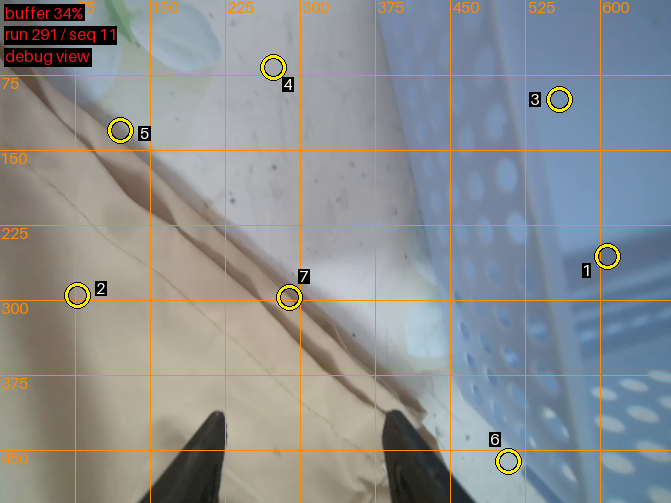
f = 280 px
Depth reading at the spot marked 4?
~14.7 cm
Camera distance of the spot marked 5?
~13.7 cm
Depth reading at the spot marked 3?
~16.5 cm
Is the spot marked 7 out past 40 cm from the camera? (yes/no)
no
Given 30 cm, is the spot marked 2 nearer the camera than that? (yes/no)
yes
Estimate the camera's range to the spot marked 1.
~17.0 cm
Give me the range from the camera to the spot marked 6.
~16.7 cm
